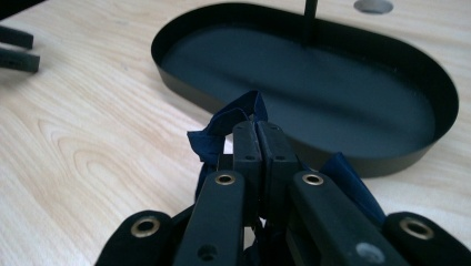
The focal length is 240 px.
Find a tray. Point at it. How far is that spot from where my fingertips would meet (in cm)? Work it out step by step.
Where the fingertips would meet: at (254, 146), depth ≈ 11.2 cm
Tray: at (360, 95), depth ≈ 22.4 cm
Ahead = object depth − fingertip depth = 22.4 − 11.2 = 11.2 cm
Right of the fingertips ≈ 10.8 cm
Down from the fingertips ≈ -4.1 cm
Straight-line distance = √(ahead² + right² + down²) = √(11.2² + 10.8² + (-4.1)²) = 16.1 cm
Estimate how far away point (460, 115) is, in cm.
20.3
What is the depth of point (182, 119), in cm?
23.4
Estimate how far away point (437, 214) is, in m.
0.157
